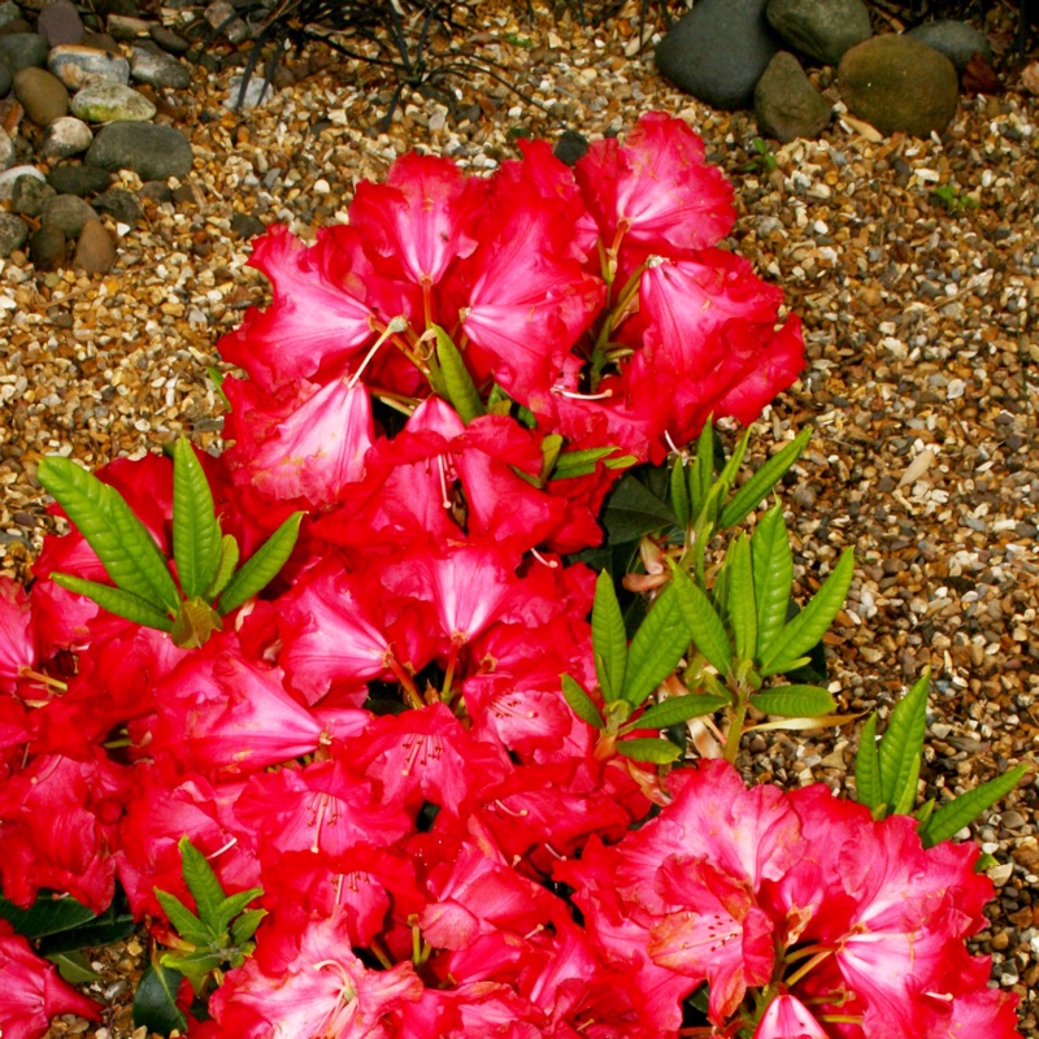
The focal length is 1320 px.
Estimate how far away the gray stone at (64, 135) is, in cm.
318.0
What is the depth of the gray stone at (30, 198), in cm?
303.3
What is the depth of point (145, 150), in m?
3.178
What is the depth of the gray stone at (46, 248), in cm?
298.0
